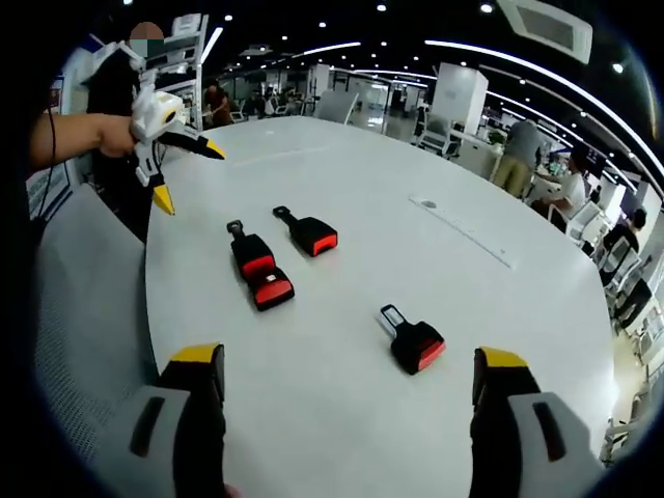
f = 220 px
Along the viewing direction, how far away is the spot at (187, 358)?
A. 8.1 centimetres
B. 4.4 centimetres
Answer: A.
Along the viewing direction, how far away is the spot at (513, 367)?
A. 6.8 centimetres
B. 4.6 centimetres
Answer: A.
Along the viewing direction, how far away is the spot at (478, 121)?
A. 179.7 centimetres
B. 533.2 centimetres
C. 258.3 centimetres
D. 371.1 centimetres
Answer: D.
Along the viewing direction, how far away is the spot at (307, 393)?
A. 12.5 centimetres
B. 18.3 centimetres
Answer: B.
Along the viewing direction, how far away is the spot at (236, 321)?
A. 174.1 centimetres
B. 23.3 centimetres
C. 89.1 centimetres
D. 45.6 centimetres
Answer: B.
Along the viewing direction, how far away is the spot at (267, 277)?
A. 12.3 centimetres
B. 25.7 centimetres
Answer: B.
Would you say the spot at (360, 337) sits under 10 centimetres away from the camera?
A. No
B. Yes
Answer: A.
